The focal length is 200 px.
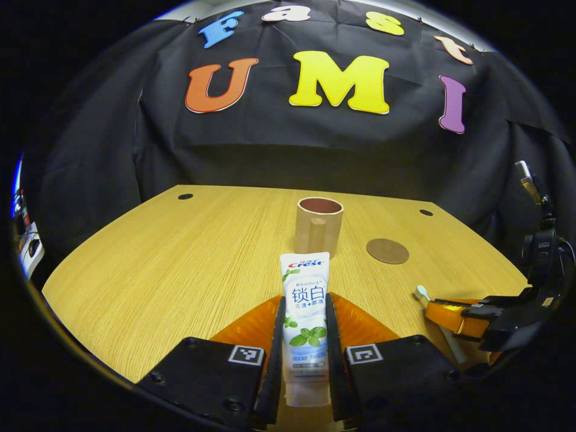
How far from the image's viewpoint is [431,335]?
139 mm

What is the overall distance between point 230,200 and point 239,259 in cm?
27.6

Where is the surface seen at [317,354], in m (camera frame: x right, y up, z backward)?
(0.016, -0.097, -0.087)

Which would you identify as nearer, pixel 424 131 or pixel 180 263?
pixel 180 263

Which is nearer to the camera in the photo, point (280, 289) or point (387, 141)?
point (280, 289)

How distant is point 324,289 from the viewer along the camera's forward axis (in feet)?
0.43

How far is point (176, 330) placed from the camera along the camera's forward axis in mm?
148

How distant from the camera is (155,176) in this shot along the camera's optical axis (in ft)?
2.13

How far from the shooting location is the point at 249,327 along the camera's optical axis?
3.86 inches

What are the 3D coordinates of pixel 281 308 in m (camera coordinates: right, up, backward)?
(-0.006, -0.075, -0.124)

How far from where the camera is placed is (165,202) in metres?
0.48

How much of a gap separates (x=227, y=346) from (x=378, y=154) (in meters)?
0.67

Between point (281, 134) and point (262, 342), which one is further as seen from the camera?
point (281, 134)

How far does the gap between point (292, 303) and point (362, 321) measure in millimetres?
51

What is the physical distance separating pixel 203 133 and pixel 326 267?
26.92 inches

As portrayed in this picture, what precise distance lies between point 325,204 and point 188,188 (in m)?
0.53

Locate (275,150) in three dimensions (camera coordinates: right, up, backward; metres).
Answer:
(-0.044, 0.246, -0.600)

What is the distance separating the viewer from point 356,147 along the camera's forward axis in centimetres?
56.5

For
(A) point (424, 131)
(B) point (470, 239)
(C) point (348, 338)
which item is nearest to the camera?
(C) point (348, 338)

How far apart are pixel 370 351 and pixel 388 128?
2.222 feet

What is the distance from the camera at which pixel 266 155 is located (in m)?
0.61

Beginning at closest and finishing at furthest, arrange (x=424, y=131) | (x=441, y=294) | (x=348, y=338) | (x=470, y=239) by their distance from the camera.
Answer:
(x=348, y=338) → (x=441, y=294) → (x=470, y=239) → (x=424, y=131)

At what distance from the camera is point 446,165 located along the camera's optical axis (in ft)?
1.72
